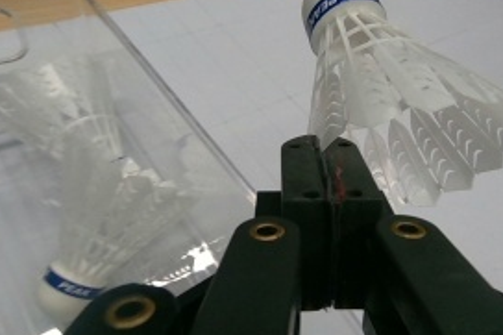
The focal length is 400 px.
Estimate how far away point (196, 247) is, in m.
0.23
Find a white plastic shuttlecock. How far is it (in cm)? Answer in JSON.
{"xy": [52, 102], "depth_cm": 20.0}
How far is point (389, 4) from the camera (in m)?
0.44
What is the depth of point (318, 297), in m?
0.09
